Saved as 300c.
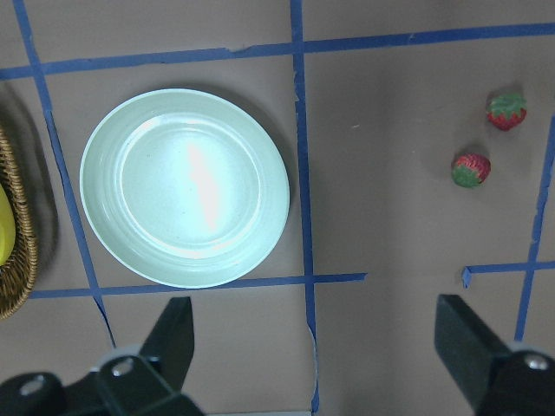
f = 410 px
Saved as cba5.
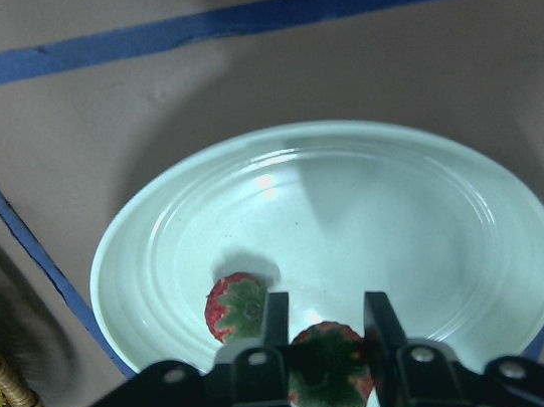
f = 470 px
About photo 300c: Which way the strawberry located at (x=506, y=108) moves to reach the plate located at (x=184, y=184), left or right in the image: left.
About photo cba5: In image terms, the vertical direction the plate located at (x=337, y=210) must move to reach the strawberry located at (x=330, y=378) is down.
